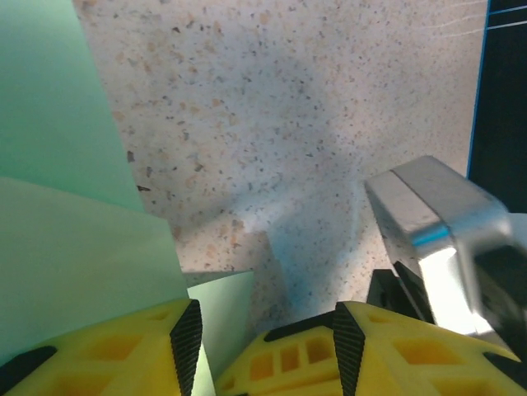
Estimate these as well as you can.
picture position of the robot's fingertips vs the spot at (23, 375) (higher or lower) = Higher.
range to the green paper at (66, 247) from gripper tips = 5.6 cm.
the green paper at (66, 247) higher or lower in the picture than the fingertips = Higher.
